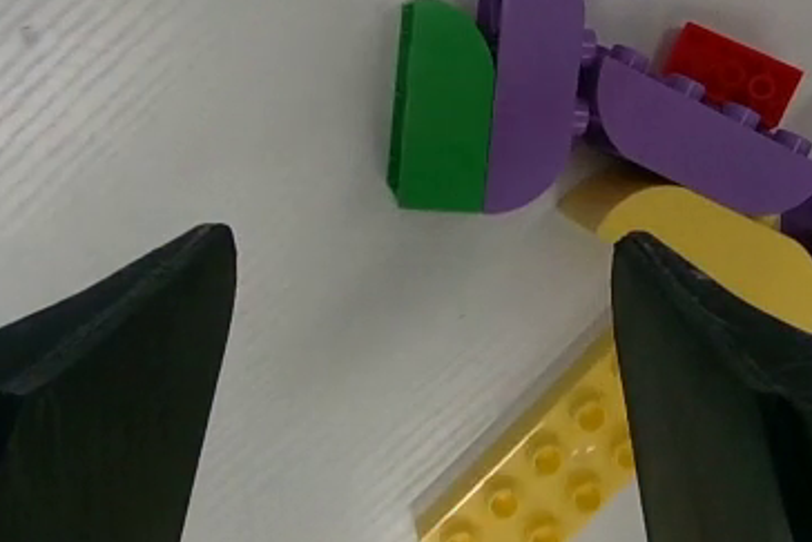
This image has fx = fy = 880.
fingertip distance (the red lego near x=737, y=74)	11 cm
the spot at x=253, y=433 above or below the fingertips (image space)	below
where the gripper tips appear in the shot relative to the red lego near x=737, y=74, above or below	below
